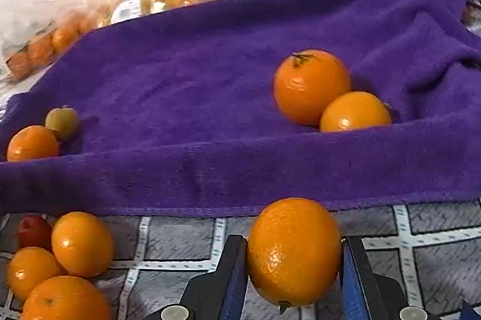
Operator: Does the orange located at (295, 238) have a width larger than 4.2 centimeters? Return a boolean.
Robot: false
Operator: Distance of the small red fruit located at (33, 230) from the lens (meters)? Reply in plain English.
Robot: The distance from the camera to the small red fruit located at (33, 230) is 0.163 meters.
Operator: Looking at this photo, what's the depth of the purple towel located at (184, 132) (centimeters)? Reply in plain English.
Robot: The depth of the purple towel located at (184, 132) is 22.1 centimeters.
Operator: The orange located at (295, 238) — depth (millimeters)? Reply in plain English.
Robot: Along the camera's viewing axis, the orange located at (295, 238) is 106 millimeters out.
